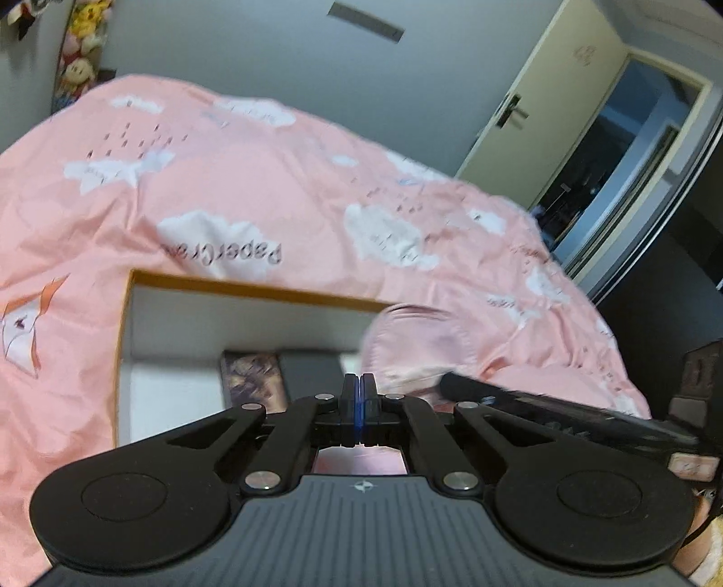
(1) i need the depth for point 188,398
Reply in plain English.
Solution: Point 188,398 has a depth from the camera of 10.9in.
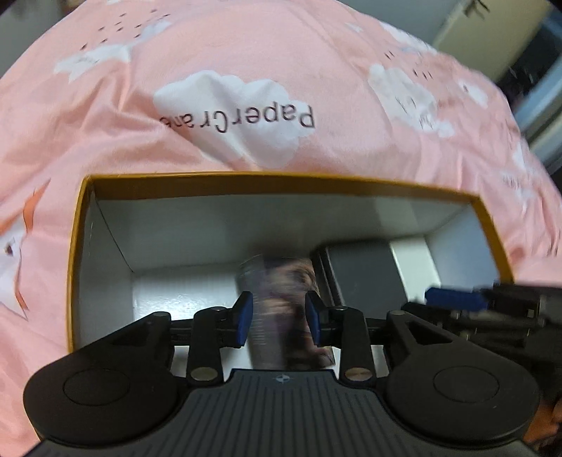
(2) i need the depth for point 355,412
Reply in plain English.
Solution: Point 355,412 has a depth from the camera of 1.8in.
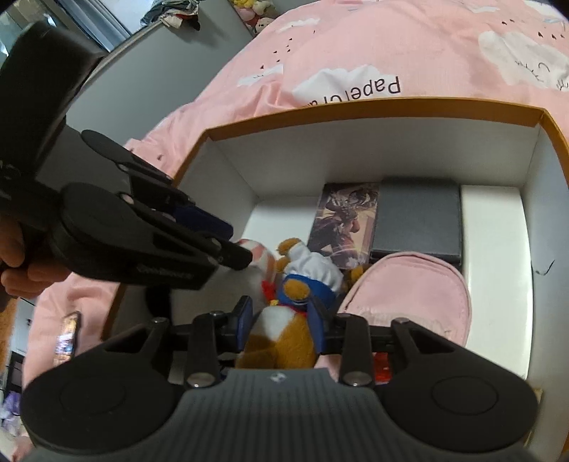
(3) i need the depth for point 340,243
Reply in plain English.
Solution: Point 340,243 has a depth from the camera of 8.6in.
